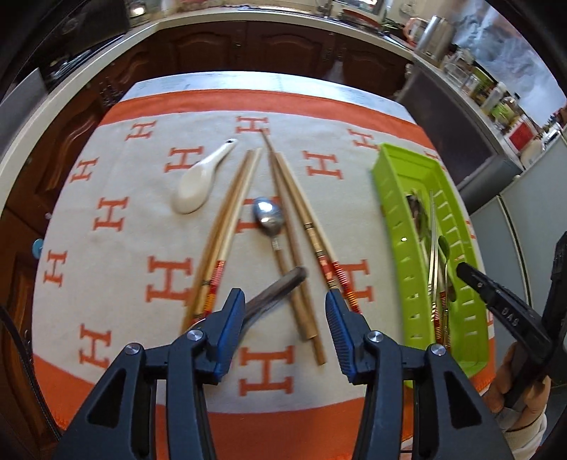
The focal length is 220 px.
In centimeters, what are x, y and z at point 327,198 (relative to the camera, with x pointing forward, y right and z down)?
(24.3, 5.3, -4.8)

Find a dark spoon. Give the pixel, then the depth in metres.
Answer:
(276,289), 0.173 metres

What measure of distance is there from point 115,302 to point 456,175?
0.898m

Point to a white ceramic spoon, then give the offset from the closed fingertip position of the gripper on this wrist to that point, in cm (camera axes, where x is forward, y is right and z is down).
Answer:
(198,187), offset (7.8, -8.5, -8.9)

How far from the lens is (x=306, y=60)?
0.679 m

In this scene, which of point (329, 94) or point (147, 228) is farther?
point (329, 94)

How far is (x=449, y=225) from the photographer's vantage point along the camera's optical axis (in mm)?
239

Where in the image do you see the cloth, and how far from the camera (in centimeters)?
[117, 247], 18.0 centimeters

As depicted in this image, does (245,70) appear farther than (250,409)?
Yes

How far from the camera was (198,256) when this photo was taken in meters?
0.193

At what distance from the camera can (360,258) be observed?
0.718 ft

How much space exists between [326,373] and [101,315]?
22.4cm

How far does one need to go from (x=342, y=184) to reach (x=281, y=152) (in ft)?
0.287

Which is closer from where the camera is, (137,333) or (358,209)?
(137,333)

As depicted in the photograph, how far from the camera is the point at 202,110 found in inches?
11.05

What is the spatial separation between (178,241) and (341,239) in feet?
0.545

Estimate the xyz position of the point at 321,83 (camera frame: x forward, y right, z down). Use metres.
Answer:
(0.386, 0.086, -0.346)

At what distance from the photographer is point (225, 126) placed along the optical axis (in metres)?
0.270

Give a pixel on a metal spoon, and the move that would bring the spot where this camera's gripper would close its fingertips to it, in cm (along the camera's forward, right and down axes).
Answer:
(269, 216), offset (8.2, -1.3, -5.8)

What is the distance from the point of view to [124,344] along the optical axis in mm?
145

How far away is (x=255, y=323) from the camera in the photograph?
17.8cm
